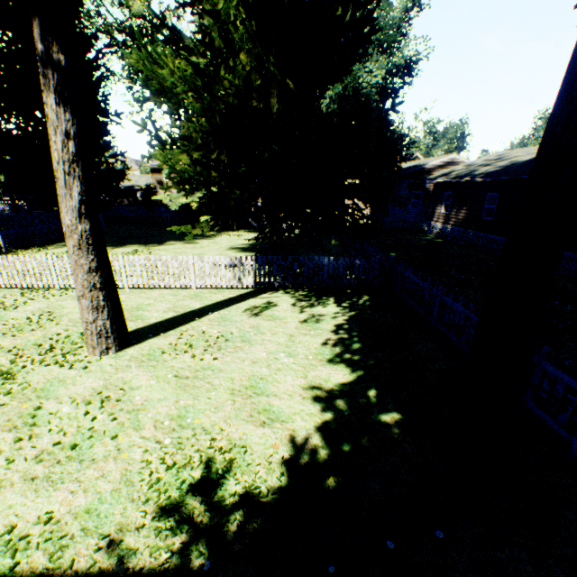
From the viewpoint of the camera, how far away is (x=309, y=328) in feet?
26.5

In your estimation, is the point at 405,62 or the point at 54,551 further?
the point at 405,62

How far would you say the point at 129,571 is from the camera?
9.62 feet

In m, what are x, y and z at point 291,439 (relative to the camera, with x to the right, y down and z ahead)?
(0.05, 2.35, 4.50)

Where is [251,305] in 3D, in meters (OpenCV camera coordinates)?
(-1.22, 0.56, 9.64)

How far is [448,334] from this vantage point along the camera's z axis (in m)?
7.30

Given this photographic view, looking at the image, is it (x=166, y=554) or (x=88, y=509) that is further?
(x=88, y=509)

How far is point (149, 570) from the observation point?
294cm

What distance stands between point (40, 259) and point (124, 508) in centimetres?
1048

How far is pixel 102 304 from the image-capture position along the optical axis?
634 cm

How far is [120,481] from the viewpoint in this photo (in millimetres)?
3816

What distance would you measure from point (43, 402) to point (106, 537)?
3.19 m

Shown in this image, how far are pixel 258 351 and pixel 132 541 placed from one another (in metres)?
4.09

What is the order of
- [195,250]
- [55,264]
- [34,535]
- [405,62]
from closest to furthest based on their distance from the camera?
[34,535], [55,264], [195,250], [405,62]

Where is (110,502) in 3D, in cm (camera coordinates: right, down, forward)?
(-220, 265, 356)

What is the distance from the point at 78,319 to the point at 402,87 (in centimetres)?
4540

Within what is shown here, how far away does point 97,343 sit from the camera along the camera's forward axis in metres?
6.52

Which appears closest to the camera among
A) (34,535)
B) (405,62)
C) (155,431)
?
(34,535)

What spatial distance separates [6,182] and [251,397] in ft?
106

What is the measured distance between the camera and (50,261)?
411 inches

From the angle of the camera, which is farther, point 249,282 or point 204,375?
point 249,282

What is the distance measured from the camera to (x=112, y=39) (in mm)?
32469

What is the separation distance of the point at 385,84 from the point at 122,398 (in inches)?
1719
